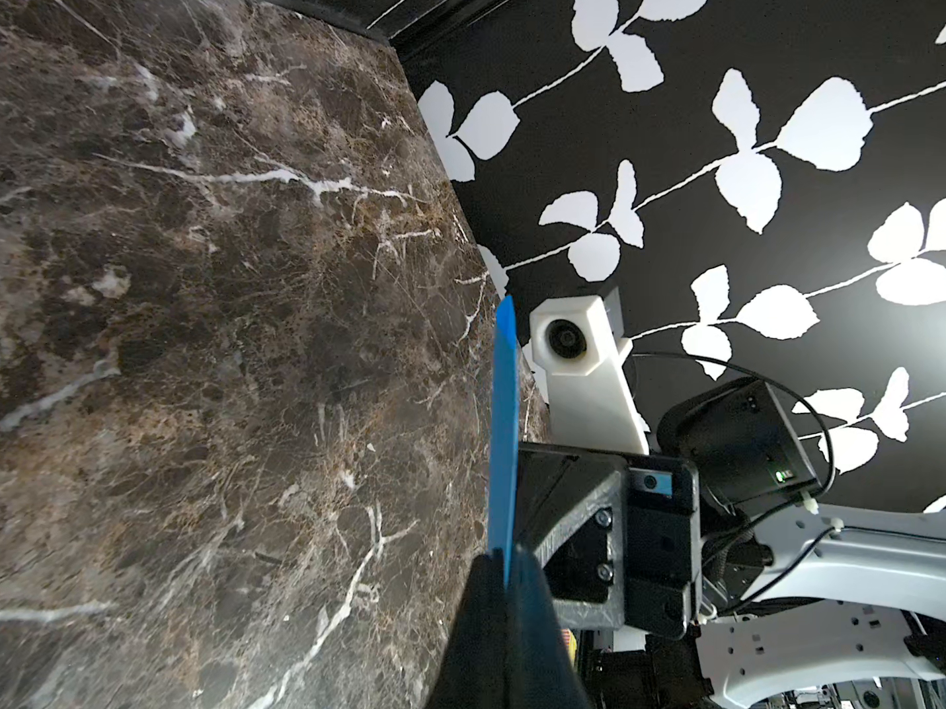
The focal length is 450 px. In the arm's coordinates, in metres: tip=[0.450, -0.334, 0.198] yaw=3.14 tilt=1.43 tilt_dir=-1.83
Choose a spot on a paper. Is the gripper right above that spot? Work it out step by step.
Paper: pixel (503, 432)
Where the gripper would land: (76, 666)
Gap right in the picture ≈ -0.018 m (measured in the arm's xy plane; from this camera angle, the point appears right of the landing spot)
Gap up in the picture ≈ 0.020 m
Picture right, in the arm's axes = (cos(yaw), sin(yaw)) = (cos(3.14), sin(3.14)) = (-1.000, 0.002)
Picture up, in the arm's axes = (-sin(yaw), cos(yaw)) = (-0.002, -1.000)
Move = gap right × picture right + gap up × picture up = -0.018 × (-1.000, 0.002) + 0.020 × (-0.002, -1.000) = (0.018, -0.020) m
Goal = tip + move = (0.450, -0.334) + (0.018, -0.020) = (0.468, -0.354) m
Length of the move = √(0.018² + (-0.020)²) = 0.027 m
Lined up (within 0.02 m)? 0.027 ≥ 0.02, so no
